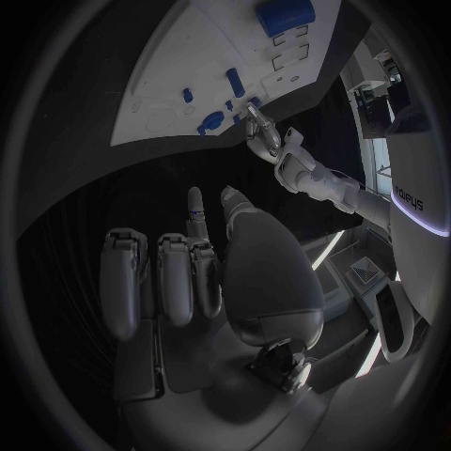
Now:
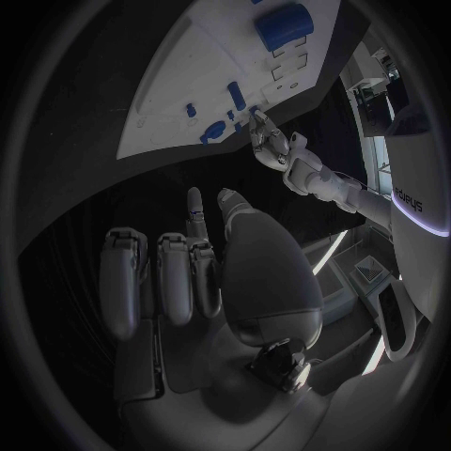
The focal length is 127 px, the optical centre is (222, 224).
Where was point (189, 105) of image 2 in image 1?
[186, 90]
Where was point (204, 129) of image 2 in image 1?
[201, 119]
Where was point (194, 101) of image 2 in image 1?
[192, 86]
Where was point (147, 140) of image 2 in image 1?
[143, 127]
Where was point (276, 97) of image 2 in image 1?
[276, 90]
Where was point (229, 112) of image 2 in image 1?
[228, 102]
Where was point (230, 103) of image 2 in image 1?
[229, 92]
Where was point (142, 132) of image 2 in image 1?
[137, 117]
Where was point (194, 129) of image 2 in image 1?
[191, 118]
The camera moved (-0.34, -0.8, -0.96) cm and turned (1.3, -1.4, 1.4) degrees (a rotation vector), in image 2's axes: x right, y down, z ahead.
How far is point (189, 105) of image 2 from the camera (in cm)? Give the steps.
In image 1: (186, 90)
Lens distortion: too large to triangulate
Estimated depth ≈ 15.5 cm
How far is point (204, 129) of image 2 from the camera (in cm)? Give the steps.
In image 1: (201, 119)
Lens distortion: too large to triangulate
Estimated depth ≈ 29.2 cm
